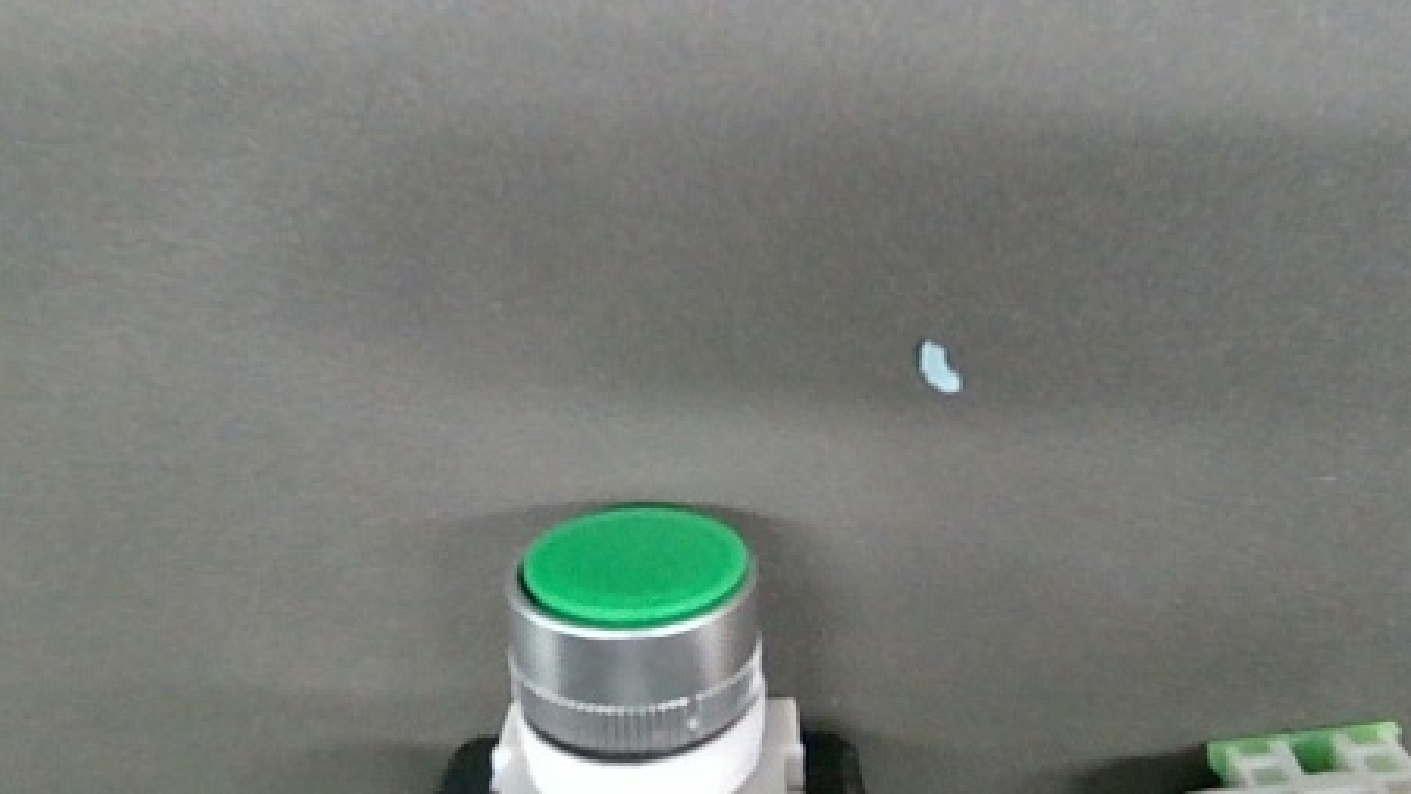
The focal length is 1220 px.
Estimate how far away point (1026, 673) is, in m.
0.153
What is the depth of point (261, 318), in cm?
13.7
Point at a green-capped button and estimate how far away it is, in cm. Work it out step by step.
Position in the image: (622, 566)
Endpoints: (522, 566), (747, 566)
Size in pixels = 747 - 522 = 225 px
Actual size ~ 2.4 cm
Depth = focal length * actual size / size in pixels = 1220 * 2.4 / 225 = 13.0 cm
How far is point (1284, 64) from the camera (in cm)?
12.6
